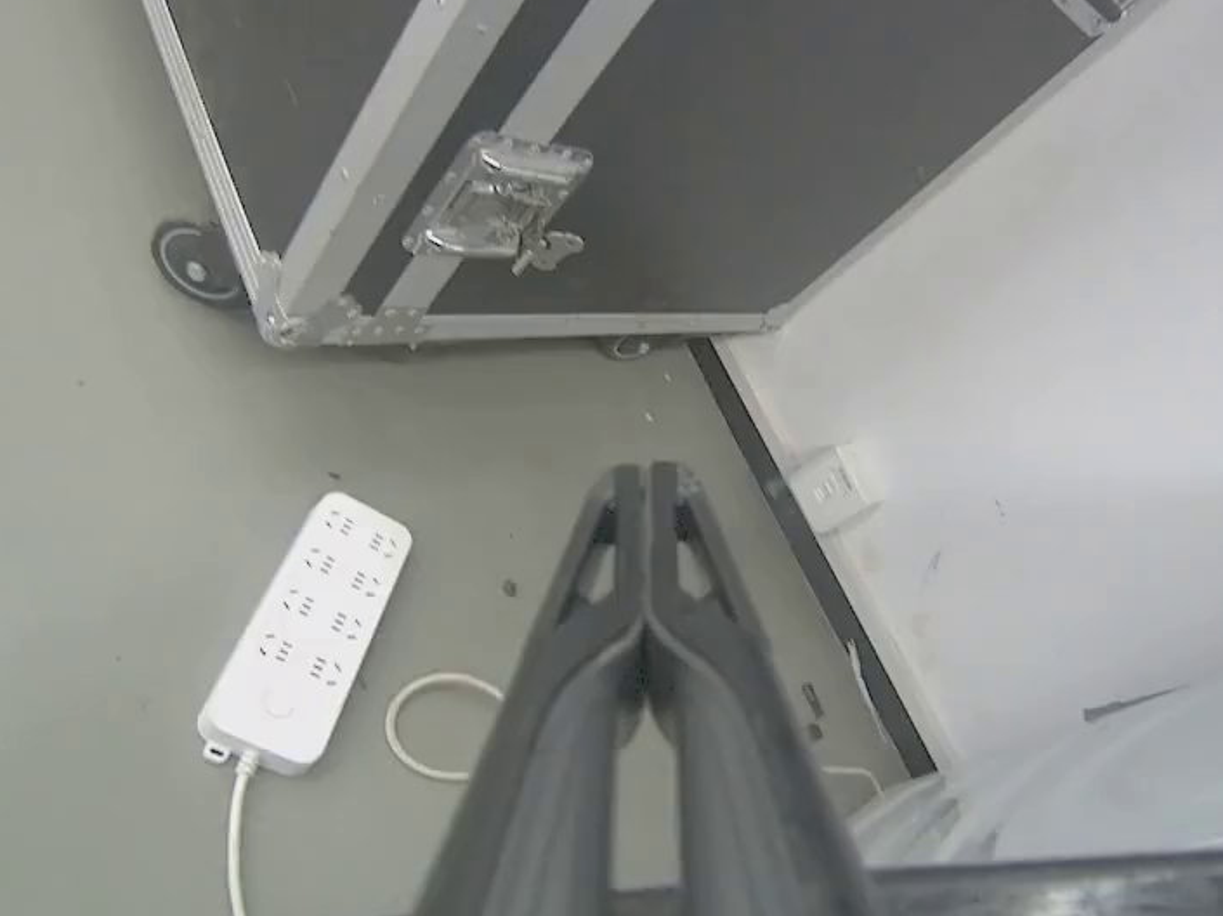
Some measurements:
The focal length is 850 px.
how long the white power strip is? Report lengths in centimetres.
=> about 25 centimeters
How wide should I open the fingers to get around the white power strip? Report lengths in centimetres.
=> about 10 centimeters
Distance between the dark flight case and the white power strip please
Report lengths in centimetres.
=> about 58 centimeters
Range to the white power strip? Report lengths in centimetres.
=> about 73 centimeters
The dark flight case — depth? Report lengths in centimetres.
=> about 78 centimeters
